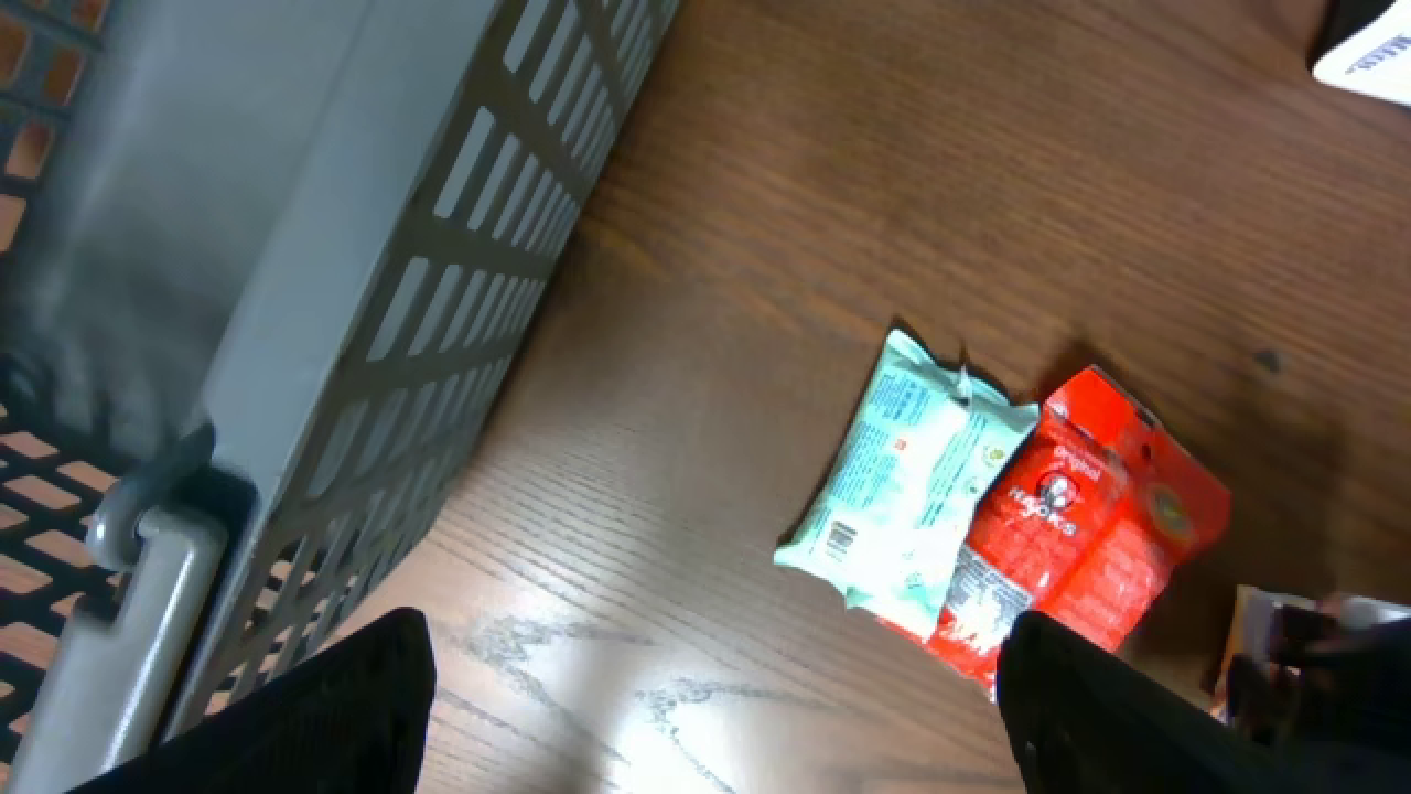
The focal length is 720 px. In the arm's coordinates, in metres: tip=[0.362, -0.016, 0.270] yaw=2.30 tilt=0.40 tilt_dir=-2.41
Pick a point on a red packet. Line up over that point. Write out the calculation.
Red packet: pixel (1105, 506)
Where the gripper would land: (708, 430)
Gap right in the image ≈ 0.187 m
Gap up in the image ≈ -0.031 m
Image right, in the arm's axes = (cos(yaw), sin(yaw)) = (cos(2.30), sin(2.30)) = (-0.666, 0.746)
Image up, in the arm's axes = (-sin(yaw), cos(yaw)) = (-0.746, -0.666)
Move = gap right · image right + gap up · image up = 0.187 · (-0.666, 0.746) + (-0.031) · (-0.746, -0.666) = (-0.101, 0.160) m
Goal = tip + move = (0.362, -0.016) + (-0.101, 0.160) = (0.261, 0.144) m
Length of the move = √((-0.101)² + 0.160²) = 0.189 m
Lined up already (within 0.02 m)? 0.189 ≥ 0.02, so no
